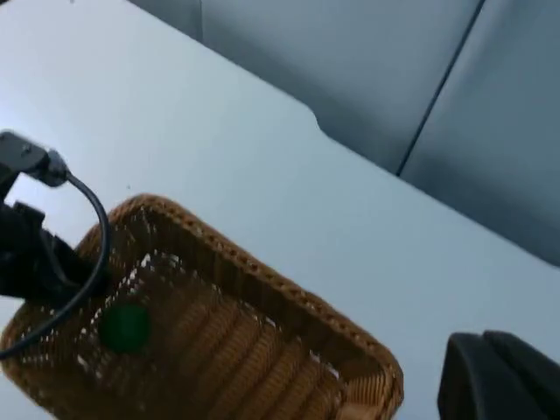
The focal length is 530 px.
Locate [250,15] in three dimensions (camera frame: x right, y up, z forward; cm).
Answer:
(-4.1, 30.4, 77.6)

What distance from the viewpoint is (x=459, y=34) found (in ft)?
1.928

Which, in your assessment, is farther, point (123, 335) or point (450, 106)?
point (450, 106)

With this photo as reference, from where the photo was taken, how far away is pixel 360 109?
760 millimetres

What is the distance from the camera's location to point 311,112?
29.76 inches

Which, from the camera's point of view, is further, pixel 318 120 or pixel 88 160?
pixel 318 120

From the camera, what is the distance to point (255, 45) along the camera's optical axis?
0.814 meters

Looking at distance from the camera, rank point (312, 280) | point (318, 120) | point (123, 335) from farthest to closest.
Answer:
point (318, 120) > point (312, 280) > point (123, 335)

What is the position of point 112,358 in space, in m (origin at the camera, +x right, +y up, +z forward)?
(-0.167, -0.134, 0.540)

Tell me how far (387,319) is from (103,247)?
0.323 metres

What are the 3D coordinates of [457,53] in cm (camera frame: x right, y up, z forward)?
(20.1, 19.4, 60.7)

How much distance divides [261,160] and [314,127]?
97 millimetres

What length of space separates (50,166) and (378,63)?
1.442 feet

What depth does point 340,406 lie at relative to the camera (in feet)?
1.711

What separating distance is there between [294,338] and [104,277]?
0.657 feet

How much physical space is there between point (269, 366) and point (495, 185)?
15.39 inches

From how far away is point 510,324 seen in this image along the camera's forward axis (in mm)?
610

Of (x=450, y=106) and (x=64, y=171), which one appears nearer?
(x=64, y=171)

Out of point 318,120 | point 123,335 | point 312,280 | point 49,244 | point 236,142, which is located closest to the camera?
point 49,244

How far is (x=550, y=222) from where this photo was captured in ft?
2.288

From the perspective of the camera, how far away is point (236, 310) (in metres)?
0.574

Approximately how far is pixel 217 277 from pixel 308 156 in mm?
234

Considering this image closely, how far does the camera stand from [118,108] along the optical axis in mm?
727
